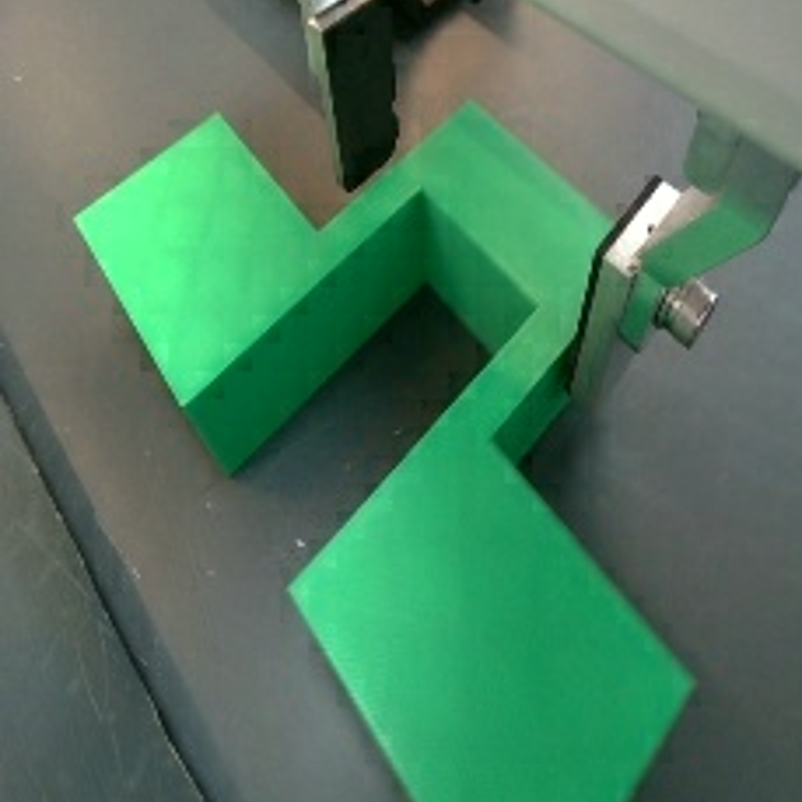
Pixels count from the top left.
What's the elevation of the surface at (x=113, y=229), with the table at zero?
about 3.1 cm
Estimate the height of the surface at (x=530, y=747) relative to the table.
about 3.1 cm
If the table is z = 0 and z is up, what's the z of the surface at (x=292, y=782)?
about 0.0 cm
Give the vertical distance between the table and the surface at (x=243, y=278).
about 3.0 cm
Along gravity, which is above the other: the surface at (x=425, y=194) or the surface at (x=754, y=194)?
the surface at (x=754, y=194)
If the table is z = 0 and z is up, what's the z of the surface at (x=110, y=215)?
about 3.0 cm
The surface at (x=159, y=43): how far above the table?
about 0.0 cm
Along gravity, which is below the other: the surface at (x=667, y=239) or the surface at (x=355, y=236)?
the surface at (x=355, y=236)
